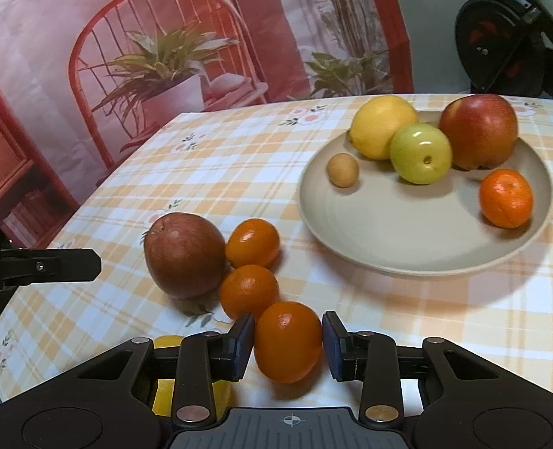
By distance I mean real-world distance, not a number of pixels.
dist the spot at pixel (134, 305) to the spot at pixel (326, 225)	17.4 cm
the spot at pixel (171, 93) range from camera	63.8 cm
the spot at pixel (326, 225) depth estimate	23.0 cm
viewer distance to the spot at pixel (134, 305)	25.1 cm
